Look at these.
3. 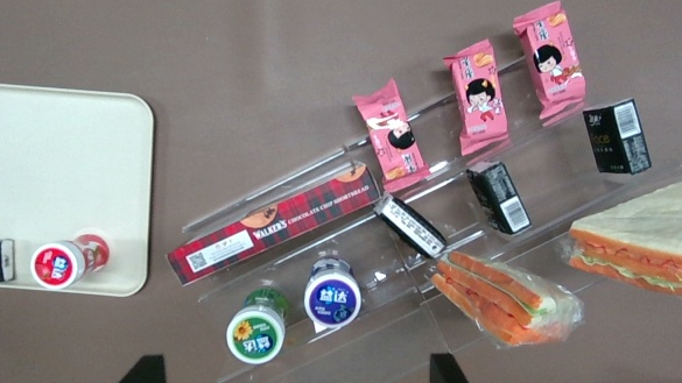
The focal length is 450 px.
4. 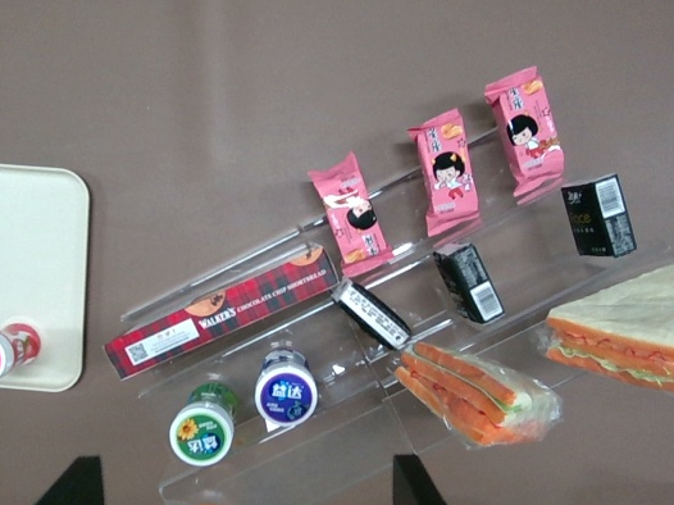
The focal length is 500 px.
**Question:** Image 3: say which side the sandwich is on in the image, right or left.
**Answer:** right

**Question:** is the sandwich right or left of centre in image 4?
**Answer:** right

